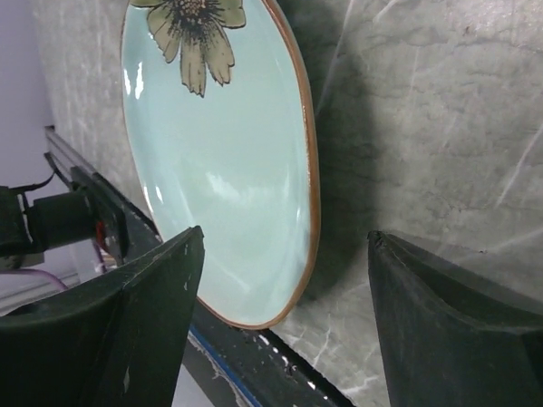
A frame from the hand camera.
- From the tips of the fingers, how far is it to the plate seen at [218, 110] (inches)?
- 3.6 inches from the fingertips.
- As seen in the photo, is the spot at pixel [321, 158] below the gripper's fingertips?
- No.
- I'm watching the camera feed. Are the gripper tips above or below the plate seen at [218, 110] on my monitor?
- The gripper tips appear below the plate seen at [218, 110] in the image.
